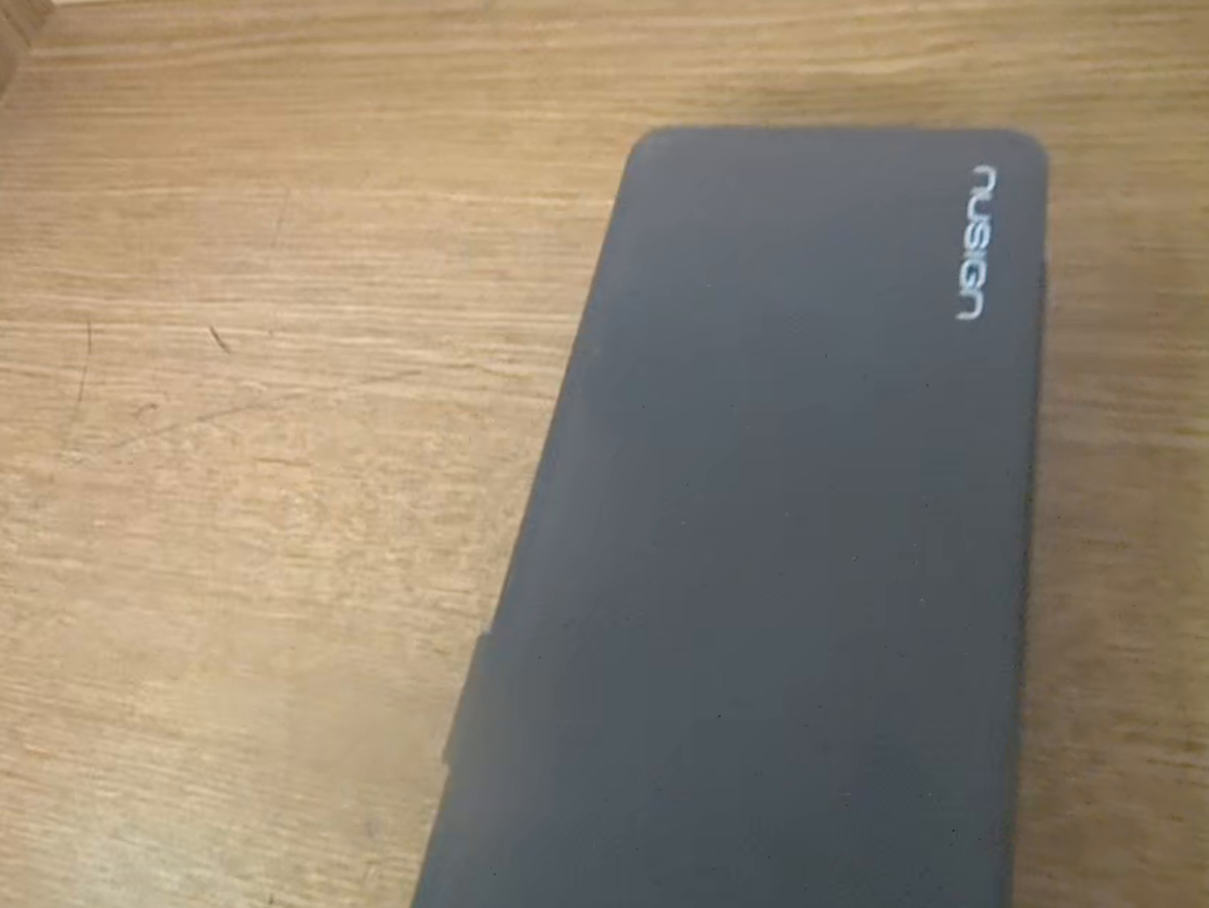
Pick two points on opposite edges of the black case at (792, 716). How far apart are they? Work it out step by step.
Real size ≈ 6.9 cm
Endpoints: (463, 697), (1015, 730)
Apparent size = √((1015 - 463)² + (730 - 697)²) = 553 px
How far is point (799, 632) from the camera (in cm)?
12.2
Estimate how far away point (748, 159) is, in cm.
15.9
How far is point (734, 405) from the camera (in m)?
0.14
